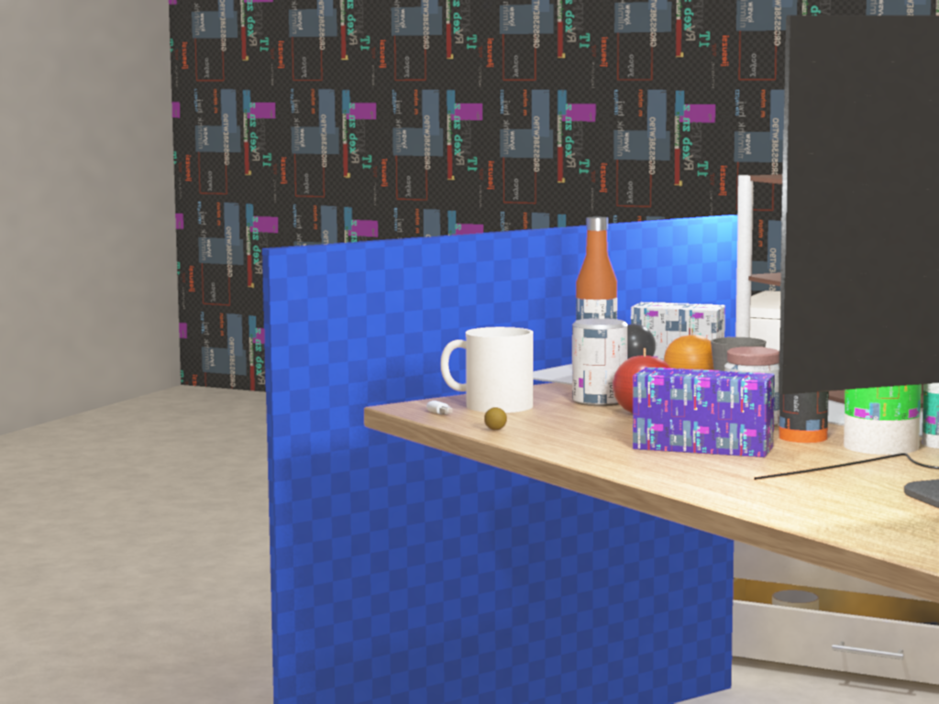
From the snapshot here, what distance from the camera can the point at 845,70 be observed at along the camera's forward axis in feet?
5.759

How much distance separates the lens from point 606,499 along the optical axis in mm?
2027

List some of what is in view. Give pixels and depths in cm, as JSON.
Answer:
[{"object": "can", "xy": [597, 359], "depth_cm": 242.5}, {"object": "ball", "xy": [495, 418], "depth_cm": 227.0}]

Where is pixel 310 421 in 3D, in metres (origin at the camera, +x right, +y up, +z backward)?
(-0.234, -0.102, -2.680)

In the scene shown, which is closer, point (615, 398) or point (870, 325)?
point (870, 325)

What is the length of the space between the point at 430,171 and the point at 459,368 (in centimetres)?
304.1

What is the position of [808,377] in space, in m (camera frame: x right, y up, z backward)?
(0.334, -0.025, -1.792)

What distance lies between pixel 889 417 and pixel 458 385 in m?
0.601

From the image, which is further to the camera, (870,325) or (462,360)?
(462,360)

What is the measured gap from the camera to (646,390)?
2151mm

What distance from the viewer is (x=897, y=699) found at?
3.183 m

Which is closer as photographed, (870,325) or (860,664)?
(870,325)

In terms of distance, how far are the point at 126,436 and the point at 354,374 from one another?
2.896 m

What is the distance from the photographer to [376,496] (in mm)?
2763

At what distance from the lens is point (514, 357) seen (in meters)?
2.394

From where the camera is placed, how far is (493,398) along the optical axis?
2399 millimetres

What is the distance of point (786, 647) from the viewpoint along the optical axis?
3.318 meters

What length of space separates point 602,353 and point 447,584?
606mm
